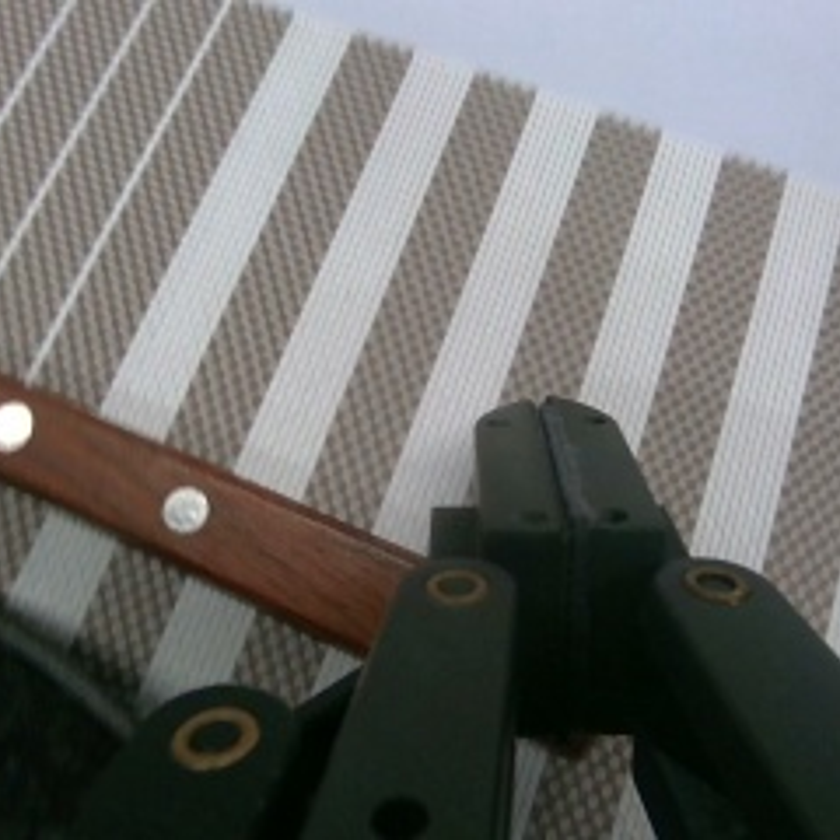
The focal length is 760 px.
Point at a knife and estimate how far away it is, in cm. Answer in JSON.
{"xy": [183, 509], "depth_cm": 10.0}
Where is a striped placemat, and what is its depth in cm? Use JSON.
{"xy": [708, 316], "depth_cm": 12.3}
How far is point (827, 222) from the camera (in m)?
0.128
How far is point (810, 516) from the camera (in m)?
0.115
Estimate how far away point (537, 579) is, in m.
0.075
